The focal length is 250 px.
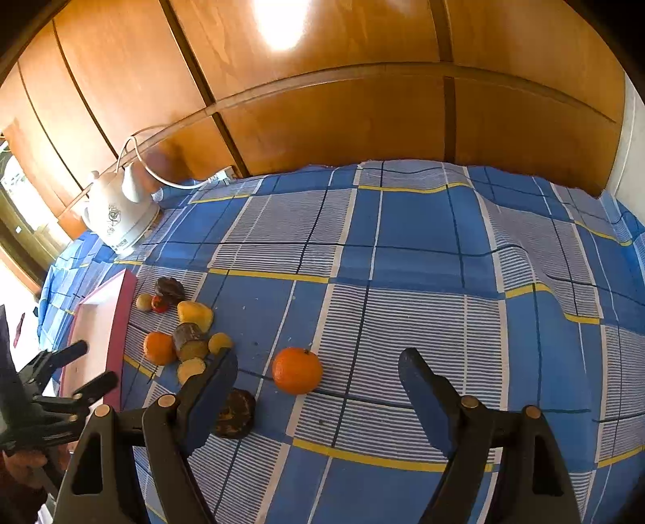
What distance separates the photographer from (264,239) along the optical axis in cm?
31.5

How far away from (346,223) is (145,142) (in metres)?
0.52

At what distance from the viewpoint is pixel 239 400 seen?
17.8 cm

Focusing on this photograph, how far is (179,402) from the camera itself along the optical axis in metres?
0.07

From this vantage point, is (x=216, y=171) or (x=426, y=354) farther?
(x=216, y=171)

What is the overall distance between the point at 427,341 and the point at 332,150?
0.34m

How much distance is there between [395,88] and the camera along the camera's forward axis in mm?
262

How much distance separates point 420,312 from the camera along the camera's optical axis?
0.21 meters

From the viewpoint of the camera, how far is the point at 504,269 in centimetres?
19.2

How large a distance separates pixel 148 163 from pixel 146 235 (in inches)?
8.48

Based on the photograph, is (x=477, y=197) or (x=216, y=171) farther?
(x=216, y=171)

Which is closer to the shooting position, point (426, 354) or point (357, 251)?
point (426, 354)

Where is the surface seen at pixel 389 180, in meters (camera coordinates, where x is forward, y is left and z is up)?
(0.323, -0.102, 0.144)

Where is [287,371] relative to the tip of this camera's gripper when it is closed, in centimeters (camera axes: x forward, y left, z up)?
(4.6, 2.3, -3.0)

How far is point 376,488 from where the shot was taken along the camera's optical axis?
130 mm

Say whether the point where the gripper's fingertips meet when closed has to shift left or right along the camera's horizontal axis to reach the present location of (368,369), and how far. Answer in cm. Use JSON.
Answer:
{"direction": "right", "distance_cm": 4.1}

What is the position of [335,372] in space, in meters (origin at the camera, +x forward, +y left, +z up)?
(0.197, -0.015, -0.076)

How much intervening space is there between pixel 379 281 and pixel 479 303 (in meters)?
0.10

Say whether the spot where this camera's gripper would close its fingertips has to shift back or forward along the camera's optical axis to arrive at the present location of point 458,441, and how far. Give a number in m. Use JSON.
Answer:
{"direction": "back", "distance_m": 0.077}

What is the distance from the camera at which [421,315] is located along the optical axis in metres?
0.21

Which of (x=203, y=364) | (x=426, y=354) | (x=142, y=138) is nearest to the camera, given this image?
(x=426, y=354)

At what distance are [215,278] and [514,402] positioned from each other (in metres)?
0.35

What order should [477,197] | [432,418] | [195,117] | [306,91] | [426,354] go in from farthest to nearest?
[195,117] → [306,91] → [477,197] → [426,354] → [432,418]

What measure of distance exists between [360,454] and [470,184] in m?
0.34

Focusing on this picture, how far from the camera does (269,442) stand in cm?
17.1

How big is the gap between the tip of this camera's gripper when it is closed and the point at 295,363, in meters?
0.06

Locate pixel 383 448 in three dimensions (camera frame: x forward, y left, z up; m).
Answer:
(0.150, -0.049, -0.124)
